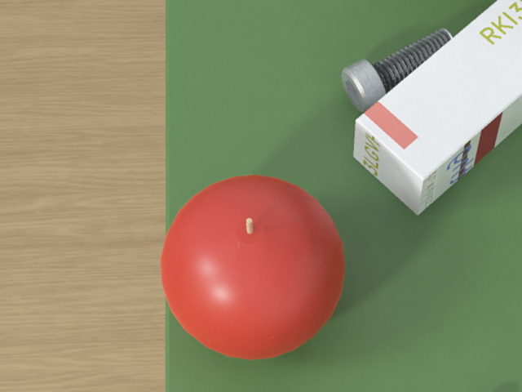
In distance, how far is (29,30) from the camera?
1.562 meters

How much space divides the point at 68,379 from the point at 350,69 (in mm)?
741

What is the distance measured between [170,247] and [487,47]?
0.186 metres

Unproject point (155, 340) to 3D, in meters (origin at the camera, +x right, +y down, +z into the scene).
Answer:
(-0.100, 0.136, 1.405)

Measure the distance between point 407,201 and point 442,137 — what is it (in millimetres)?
40

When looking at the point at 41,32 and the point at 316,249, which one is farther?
the point at 41,32

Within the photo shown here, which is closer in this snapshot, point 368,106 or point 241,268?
point 241,268

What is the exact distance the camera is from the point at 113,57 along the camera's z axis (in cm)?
154.5

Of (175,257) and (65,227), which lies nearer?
(175,257)

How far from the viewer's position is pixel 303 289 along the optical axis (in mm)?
629

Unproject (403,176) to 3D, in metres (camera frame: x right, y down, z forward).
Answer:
(0.067, -0.009, 0.694)

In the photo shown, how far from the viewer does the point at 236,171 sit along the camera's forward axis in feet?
2.383

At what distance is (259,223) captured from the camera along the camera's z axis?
2.067ft

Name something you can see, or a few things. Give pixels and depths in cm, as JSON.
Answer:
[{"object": "bolt", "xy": [388, 70], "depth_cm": 72.8}]

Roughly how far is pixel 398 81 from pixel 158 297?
0.728m

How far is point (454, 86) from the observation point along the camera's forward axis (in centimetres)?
70.0

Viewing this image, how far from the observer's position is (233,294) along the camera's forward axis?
0.624 m

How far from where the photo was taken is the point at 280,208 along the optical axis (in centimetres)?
63.5
